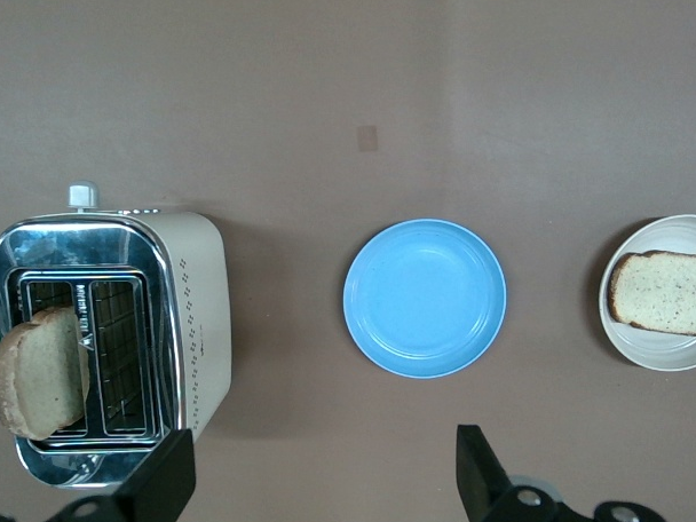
(1) distance camera the blue plate near (424, 297)
Use inches. Digits only.
Solution: 21.7
(2) camera to the toaster near (198, 300) longer than camera to the spot at pixel (301, 373)?
Solution: no
(3) From the camera, how far is the spot at pixel (681, 252) in inches? Digits only.
Solution: 21.4
(4) Depth estimate for the spot at pixel (356, 47), please. Use inches. Digits only.
Solution: 20.4
